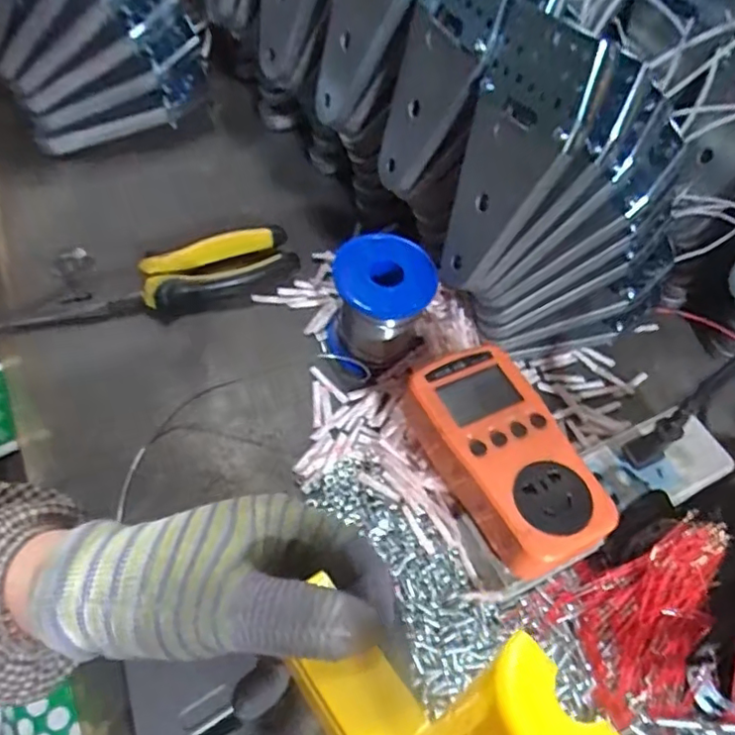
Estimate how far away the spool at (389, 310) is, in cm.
37.2
